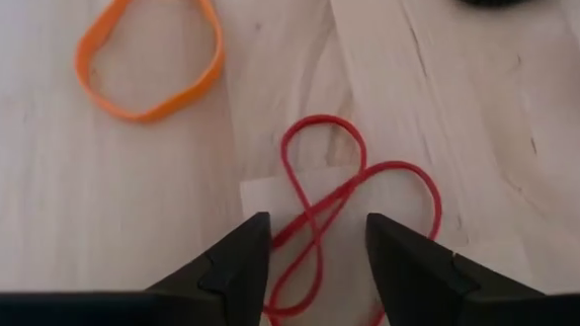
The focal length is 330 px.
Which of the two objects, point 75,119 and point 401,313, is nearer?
point 401,313

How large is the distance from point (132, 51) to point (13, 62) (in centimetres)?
4.3

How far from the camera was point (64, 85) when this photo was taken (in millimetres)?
115

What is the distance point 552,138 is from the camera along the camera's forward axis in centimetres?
10.7

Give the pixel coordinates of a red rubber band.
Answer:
(317, 221)

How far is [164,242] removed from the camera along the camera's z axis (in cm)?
10.3

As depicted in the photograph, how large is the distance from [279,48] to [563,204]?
106mm

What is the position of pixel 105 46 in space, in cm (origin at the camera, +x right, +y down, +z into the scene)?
(-6.6, -4.2, 11.8)

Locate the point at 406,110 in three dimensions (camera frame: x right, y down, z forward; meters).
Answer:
(0.039, -0.018, 0.111)

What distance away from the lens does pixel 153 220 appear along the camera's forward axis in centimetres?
10.4

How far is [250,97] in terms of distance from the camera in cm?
11.3

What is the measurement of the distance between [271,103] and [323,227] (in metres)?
0.045

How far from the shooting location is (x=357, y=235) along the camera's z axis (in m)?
0.103

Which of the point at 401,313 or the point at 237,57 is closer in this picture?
the point at 401,313

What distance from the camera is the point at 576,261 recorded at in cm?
9.8

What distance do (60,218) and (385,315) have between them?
0.353 ft

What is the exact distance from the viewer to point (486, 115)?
11.0 cm
